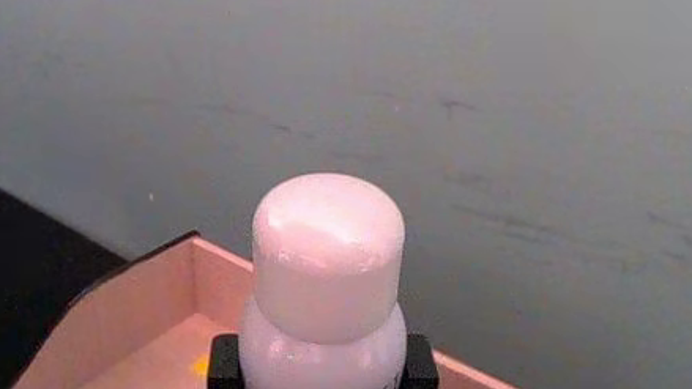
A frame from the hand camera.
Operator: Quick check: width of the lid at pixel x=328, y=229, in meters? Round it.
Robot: roughly 0.03 m
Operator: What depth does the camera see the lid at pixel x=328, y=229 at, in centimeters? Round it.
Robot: roughly 13 cm
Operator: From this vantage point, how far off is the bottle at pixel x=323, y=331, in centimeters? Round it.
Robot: roughly 13 cm
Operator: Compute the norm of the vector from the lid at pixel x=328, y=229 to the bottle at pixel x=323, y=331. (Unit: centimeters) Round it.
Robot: roughly 2 cm
